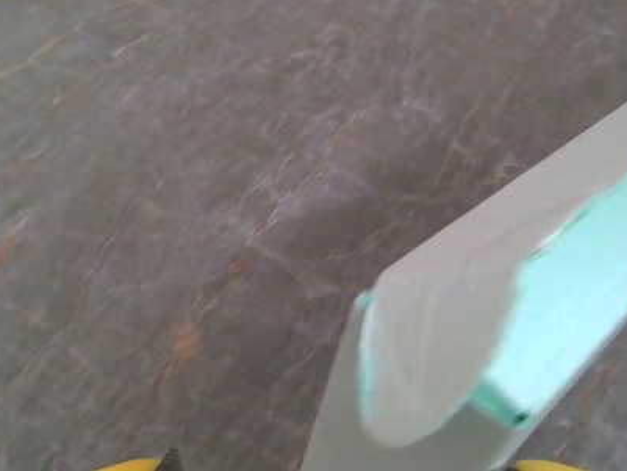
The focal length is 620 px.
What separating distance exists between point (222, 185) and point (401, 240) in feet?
0.32

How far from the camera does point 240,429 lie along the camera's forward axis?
24.7 centimetres

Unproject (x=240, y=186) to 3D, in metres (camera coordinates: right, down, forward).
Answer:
(-0.039, -0.025, 0.329)

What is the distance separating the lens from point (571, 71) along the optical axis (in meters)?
0.42

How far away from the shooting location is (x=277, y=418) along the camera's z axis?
9.88 inches

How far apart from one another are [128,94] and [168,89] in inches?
0.89

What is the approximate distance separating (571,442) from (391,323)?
7.03 inches

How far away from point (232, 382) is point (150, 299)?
0.185ft

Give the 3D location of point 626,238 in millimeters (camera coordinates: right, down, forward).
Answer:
(76, 1, 146)

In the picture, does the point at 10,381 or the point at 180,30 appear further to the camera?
the point at 180,30

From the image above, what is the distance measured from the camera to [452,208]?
1.089 feet

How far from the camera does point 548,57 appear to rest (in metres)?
0.43

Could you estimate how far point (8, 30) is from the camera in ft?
1.30

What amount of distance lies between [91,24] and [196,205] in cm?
17.2

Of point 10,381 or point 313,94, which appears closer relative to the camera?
point 10,381

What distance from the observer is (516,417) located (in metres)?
0.11

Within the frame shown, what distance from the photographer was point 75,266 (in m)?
0.29

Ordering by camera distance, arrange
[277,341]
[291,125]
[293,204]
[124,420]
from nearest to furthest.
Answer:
[124,420] < [277,341] < [293,204] < [291,125]

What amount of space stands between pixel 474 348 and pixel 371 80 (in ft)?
1.03

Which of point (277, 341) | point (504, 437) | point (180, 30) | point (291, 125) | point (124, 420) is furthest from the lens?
point (180, 30)

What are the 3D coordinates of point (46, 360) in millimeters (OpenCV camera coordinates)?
(-112, 53, 258)

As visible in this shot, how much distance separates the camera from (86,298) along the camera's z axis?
10.97 inches

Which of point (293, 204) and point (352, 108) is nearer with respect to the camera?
point (293, 204)
